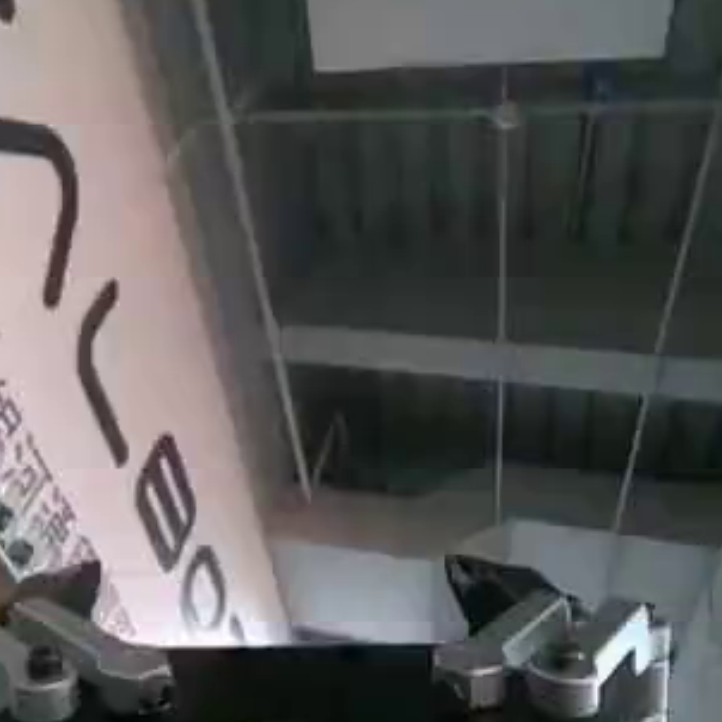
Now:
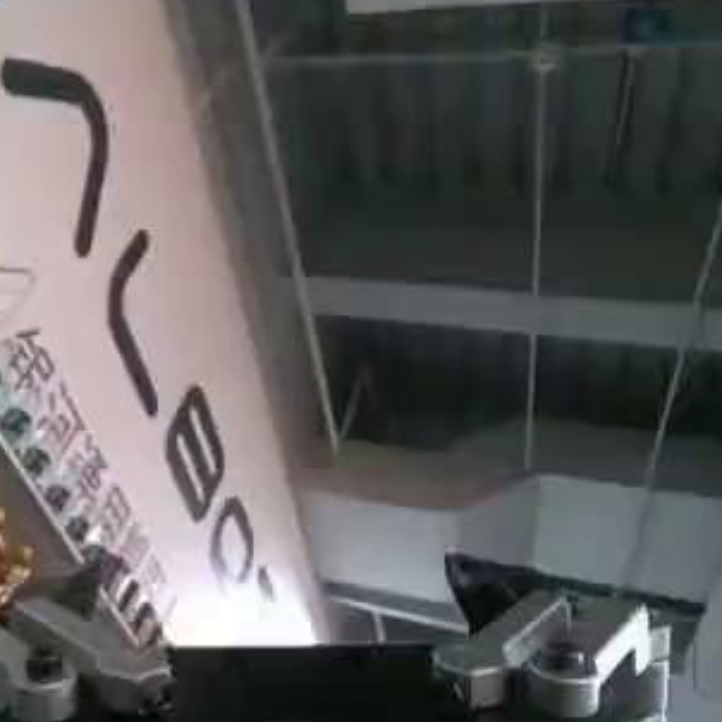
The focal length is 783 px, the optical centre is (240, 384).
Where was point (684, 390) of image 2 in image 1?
[650, 437]
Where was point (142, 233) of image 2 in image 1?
[112, 283]
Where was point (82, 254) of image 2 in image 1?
[50, 305]
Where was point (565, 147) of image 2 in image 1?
[528, 200]
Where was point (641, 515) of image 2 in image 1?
[611, 560]
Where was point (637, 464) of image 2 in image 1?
[606, 510]
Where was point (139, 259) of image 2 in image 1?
[109, 308]
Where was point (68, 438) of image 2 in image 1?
[34, 491]
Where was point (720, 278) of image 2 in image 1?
[681, 328]
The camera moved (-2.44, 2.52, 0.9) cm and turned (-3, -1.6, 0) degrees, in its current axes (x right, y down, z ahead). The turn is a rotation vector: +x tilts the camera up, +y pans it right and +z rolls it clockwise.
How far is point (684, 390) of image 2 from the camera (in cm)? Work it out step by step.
Match in image 1: (650, 437)
Lens distortion: small
Without the rotation = (650, 437) rotated by (3, 1.6, 0) degrees = (677, 396)
Shift in x = 677 - 684 = -7 px, too small to triangulate
Depth by eye ~ 306.1 cm
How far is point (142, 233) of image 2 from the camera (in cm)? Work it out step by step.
Match in image 1: (112, 283)
Lens distortion: small
Without the rotation = (112, 283) rotated by (3, 1.6, 0) degrees = (133, 242)
Shift in x = 133 - 142 = -9 px, too small to triangulate
Depth by eye ~ 204.0 cm
